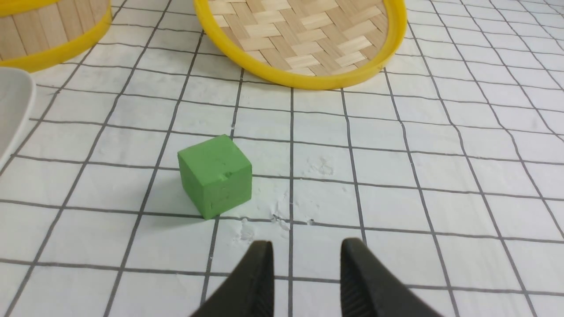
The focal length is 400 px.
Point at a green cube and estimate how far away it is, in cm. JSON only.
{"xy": [216, 168], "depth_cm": 24.0}
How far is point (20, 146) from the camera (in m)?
0.283
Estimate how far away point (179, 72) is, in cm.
36.8
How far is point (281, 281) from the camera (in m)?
0.229
